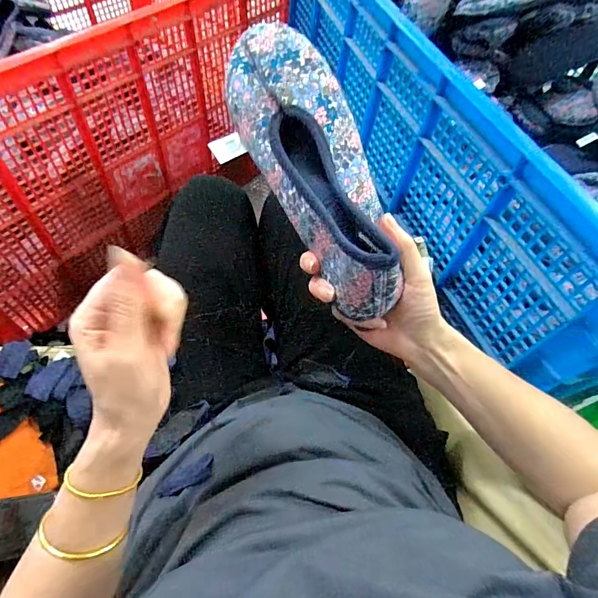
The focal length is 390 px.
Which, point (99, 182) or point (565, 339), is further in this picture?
point (99, 182)

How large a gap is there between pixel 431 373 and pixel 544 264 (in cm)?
19.7

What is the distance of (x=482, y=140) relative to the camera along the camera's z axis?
46.5 centimetres

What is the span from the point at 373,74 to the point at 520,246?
1.276 feet

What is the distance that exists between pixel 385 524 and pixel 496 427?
156 millimetres

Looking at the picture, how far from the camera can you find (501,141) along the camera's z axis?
17.23 inches

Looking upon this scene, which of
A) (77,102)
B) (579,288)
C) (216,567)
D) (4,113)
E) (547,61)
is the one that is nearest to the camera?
(216,567)

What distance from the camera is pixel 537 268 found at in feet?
1.441

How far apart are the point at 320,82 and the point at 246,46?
73 millimetres

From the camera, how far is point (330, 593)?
0.665 ft

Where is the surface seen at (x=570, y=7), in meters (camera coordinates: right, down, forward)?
(0.554, -0.596, 0.804)

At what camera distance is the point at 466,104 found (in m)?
0.472

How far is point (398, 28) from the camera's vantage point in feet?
1.829

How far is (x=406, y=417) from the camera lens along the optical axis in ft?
1.560

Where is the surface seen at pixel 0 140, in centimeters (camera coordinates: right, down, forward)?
(-47.7, -25.4, 63.0)

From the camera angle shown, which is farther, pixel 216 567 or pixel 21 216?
pixel 21 216

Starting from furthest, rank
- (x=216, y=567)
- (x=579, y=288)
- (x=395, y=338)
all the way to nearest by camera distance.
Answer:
1. (x=579, y=288)
2. (x=395, y=338)
3. (x=216, y=567)

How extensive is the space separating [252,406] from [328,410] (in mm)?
84

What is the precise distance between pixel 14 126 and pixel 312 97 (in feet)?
1.916

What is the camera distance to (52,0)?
115.6cm

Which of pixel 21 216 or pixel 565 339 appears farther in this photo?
pixel 21 216

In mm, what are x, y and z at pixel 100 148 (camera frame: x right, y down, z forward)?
(-395, -299, 783)

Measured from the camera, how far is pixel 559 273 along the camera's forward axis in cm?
41.6
